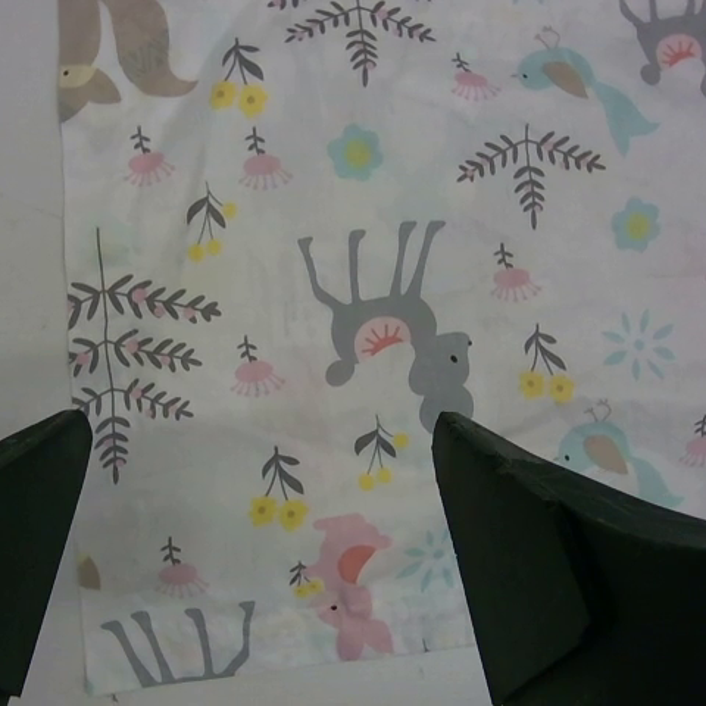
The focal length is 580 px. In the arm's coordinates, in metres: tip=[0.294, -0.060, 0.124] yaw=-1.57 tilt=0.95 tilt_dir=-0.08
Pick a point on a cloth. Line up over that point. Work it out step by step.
Cloth: at (356, 219)
Spot straight below the gripper: (243, 410)
Offset right in the picture ≈ 0.055 m
Offset up in the picture ≈ 0.090 m
Picture right, in the arm's axes = (cos(yaw), sin(yaw)) = (cos(-1.57), sin(-1.57)) = (0.001, -1.000)
Picture up, in the arm's axes = (-sin(yaw), cos(yaw)) = (1.000, 0.001)
Move = offset right * picture right + offset up * picture up = 0.055 * (0.001, -1.000) + 0.090 * (1.000, 0.001) = (0.090, -0.055) m
Target = tip + move = (0.294, -0.060) + (0.090, -0.055) = (0.384, -0.115) m
Length of the move = sqrt(0.090^2 + (-0.055)^2) = 0.105 m
Already lined up (within 0.02 m)? 0.105 >= 0.02, so no
